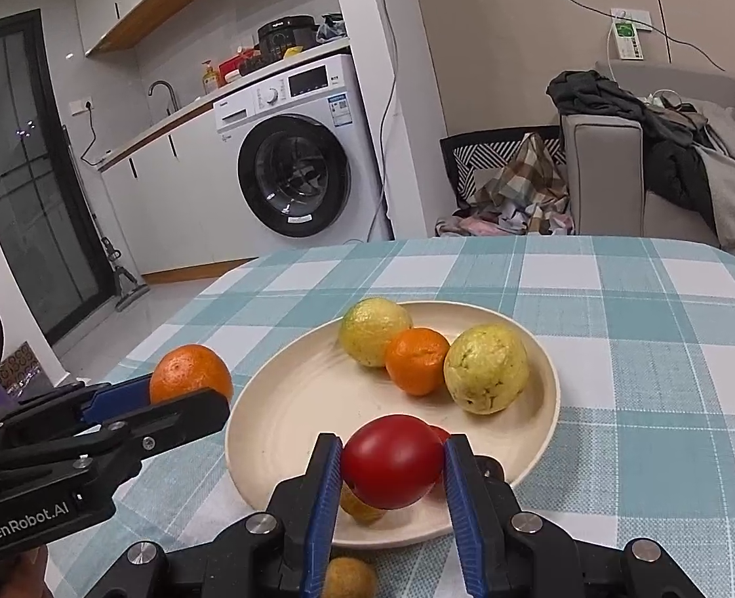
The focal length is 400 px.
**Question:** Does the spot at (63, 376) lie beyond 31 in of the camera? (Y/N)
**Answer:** Y

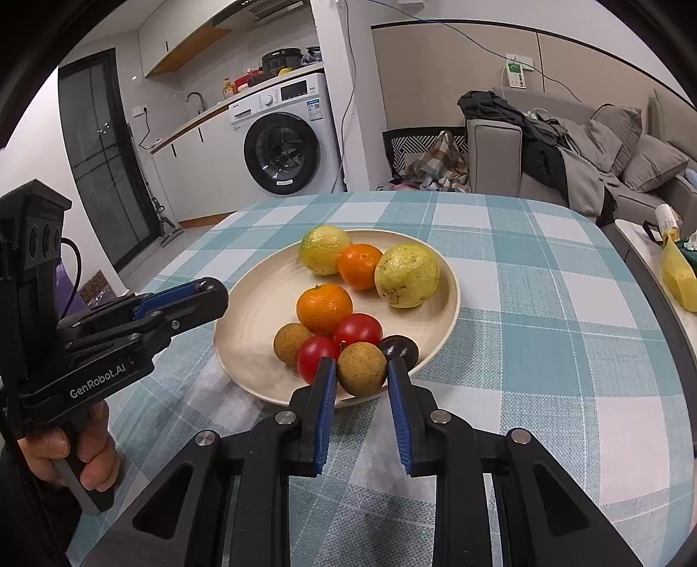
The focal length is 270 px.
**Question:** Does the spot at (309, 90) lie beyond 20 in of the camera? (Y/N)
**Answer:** Y

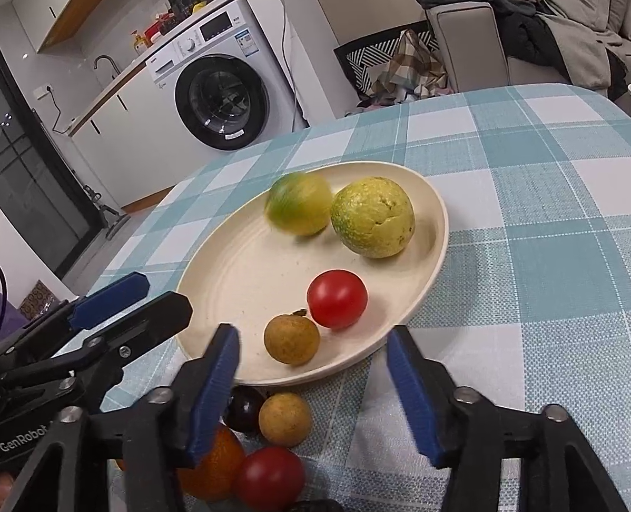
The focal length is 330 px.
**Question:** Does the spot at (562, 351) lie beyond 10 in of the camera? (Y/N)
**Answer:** N

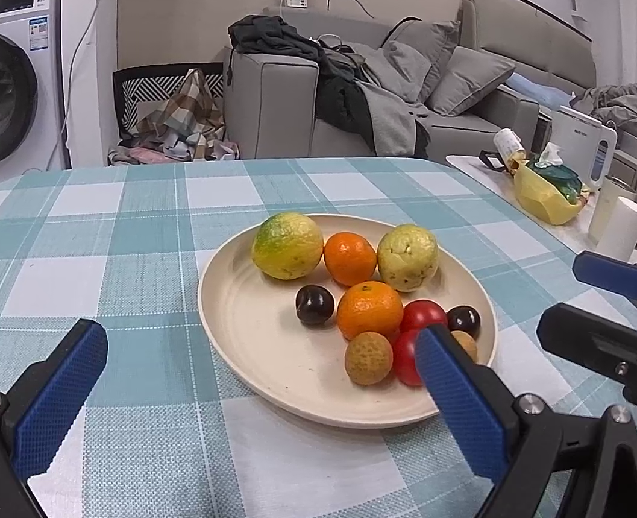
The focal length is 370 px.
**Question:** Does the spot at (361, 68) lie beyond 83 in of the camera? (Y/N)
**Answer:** N

